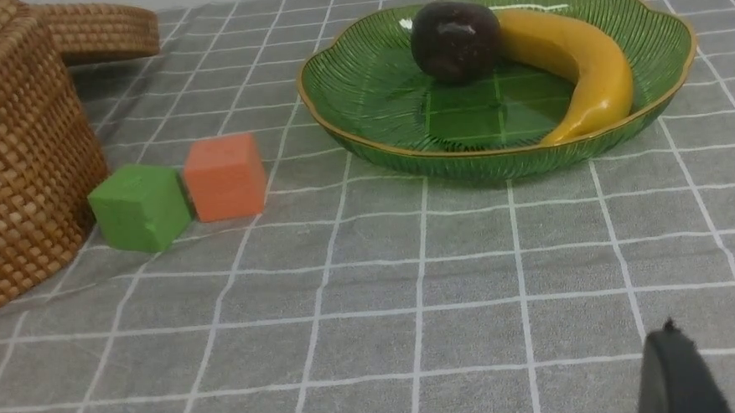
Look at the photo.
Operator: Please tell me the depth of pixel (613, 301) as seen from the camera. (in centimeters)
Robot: About 35.0 cm.
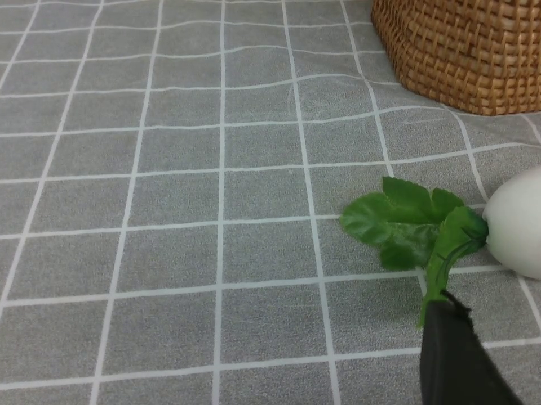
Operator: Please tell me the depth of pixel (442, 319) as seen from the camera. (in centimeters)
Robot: About 9.9 cm.
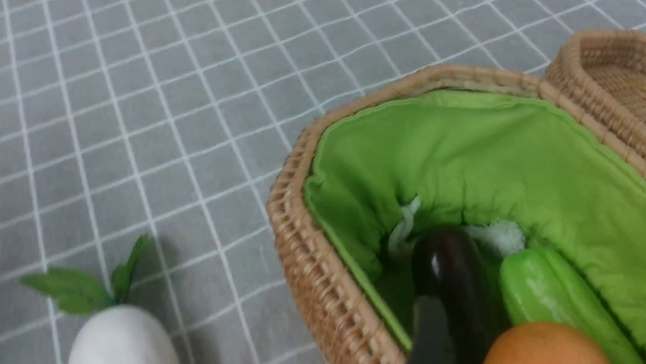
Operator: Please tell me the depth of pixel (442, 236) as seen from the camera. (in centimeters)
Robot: About 31.8 cm.
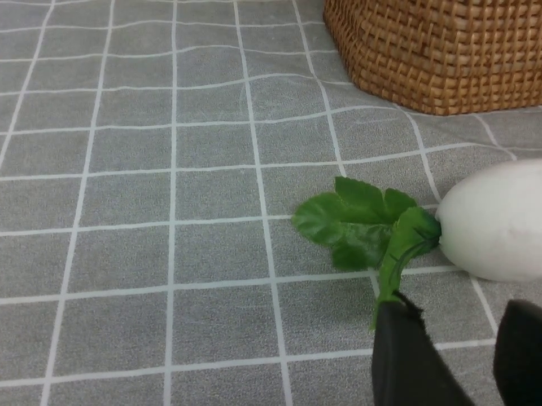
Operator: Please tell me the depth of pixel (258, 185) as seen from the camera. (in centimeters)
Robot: About 29.0 cm.
